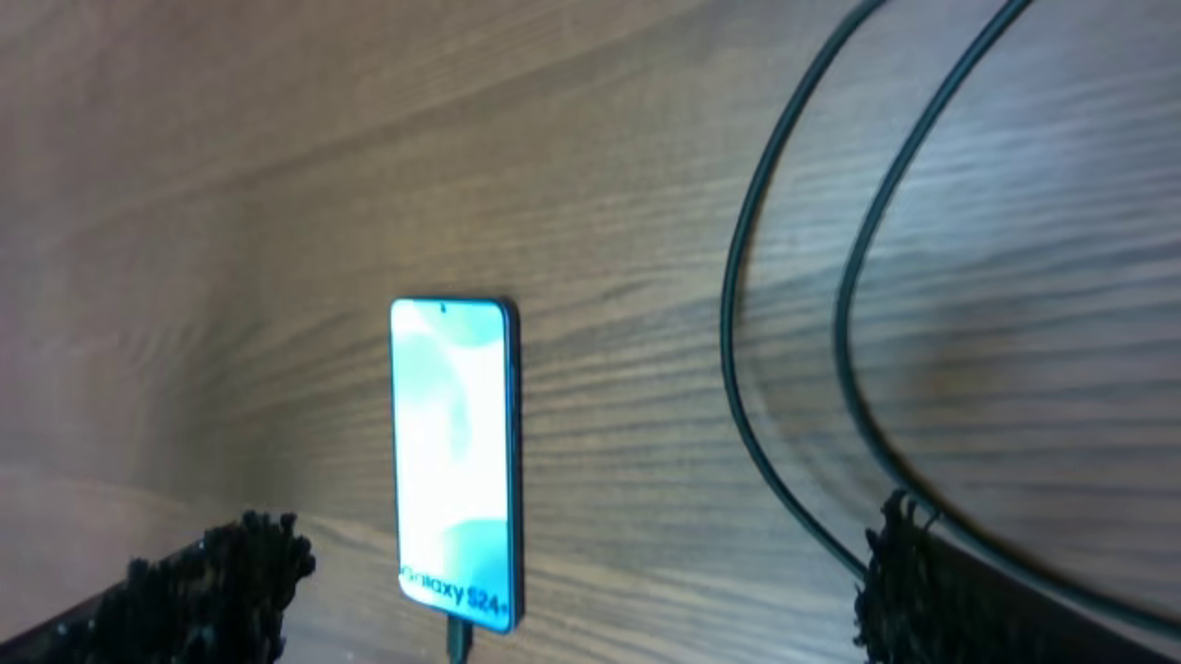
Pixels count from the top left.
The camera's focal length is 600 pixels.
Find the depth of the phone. approx. 28.1 centimeters
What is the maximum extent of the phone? approx. 15.7 centimeters
